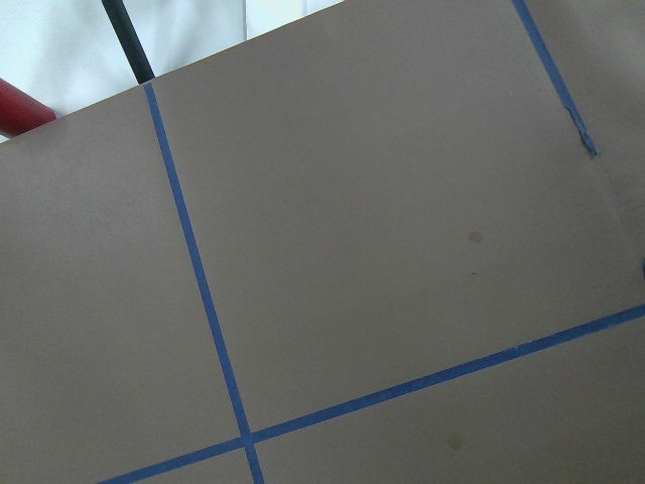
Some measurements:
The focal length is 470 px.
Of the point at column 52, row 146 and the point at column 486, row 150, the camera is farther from the point at column 52, row 146.
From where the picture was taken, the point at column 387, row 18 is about 50.0 centimeters away.
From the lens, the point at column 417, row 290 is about 45.2 centimeters away.
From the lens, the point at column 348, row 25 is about 50.6 centimeters away.
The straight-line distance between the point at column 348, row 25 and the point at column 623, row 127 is 29.4 centimeters.
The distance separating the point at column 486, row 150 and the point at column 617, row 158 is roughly 12.0 centimeters.
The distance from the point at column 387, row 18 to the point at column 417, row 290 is 29.1 centimeters.
